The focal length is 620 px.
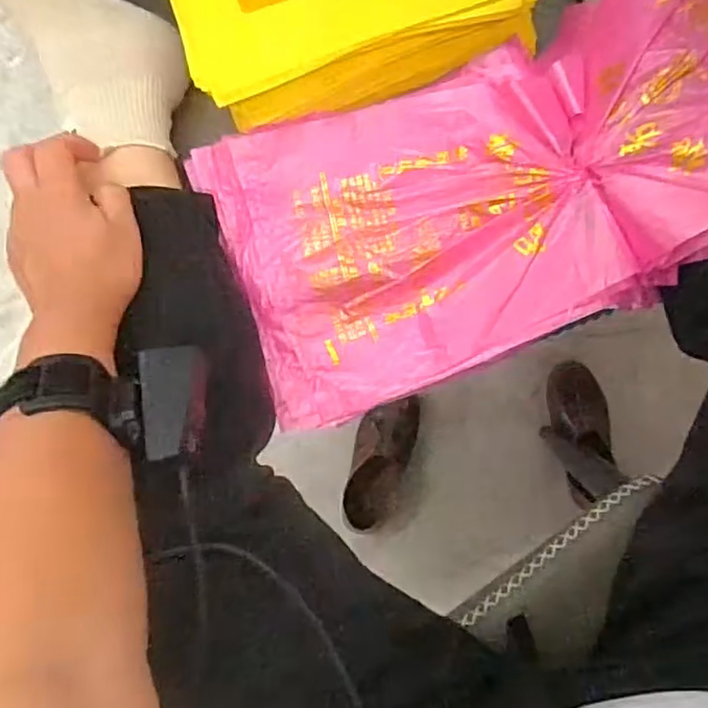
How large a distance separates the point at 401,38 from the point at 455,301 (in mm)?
188

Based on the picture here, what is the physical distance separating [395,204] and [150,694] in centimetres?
33.0

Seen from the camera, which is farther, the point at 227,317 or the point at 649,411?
the point at 649,411

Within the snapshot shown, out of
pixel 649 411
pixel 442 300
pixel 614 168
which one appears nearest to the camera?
pixel 614 168

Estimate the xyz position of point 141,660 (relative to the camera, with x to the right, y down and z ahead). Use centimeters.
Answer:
(-8.8, 12.9, 28.0)

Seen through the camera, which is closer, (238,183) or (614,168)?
(614,168)

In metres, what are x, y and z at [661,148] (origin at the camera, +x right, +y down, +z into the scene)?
(0.203, -0.135, 0.386)

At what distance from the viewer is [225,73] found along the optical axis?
426 millimetres

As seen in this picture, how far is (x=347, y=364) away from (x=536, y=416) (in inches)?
21.22

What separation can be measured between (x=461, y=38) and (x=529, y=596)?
1.339 ft

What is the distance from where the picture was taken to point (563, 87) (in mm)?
420

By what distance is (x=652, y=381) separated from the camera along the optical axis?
89.4 cm

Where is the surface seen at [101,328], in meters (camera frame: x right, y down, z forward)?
(-0.145, -0.016, 0.381)

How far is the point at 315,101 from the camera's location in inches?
17.50

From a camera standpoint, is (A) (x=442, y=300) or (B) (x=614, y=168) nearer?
(B) (x=614, y=168)

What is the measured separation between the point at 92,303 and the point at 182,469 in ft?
0.374

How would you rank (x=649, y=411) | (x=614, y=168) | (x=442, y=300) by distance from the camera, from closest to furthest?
1. (x=614, y=168)
2. (x=442, y=300)
3. (x=649, y=411)

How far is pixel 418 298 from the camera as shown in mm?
457

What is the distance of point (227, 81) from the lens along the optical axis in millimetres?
427

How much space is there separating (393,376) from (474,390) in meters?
0.525

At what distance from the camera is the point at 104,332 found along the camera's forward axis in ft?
1.255

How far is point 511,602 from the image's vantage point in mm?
466

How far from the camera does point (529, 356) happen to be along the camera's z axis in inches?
37.90
